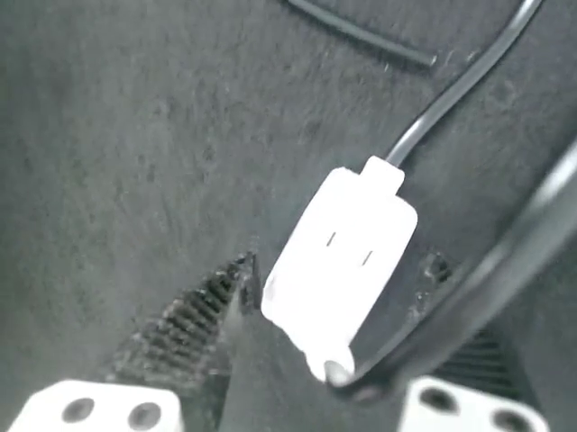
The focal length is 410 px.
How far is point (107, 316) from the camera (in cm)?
15.0
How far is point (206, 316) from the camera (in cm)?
10.1
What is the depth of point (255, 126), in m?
0.132
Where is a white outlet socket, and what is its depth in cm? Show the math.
Pixel: (347, 256)
Edge pixels: (300, 349), (380, 159)
Span in pixels = √((380 - 300)² + (349 - 159)²) = 206 px
Real span ≈ 6.1 cm
Distance from the camera = focal length × real span / span in pixels = 410 × 6.1 / 206 = 12.1 cm
